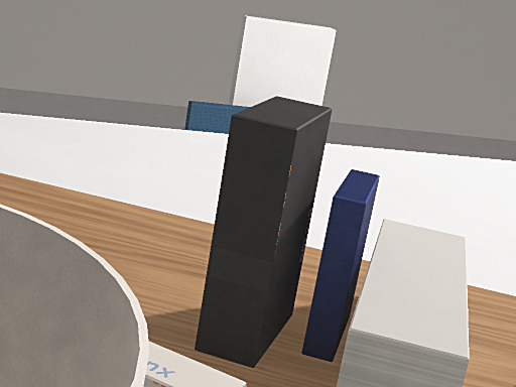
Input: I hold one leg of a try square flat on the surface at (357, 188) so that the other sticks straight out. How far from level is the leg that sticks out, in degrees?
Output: 90 deg
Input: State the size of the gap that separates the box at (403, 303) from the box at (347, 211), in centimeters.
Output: 0.6 cm
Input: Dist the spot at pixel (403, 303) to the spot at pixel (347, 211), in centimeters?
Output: 5.5 cm
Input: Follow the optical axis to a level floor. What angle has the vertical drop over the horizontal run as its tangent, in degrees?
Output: 17 deg
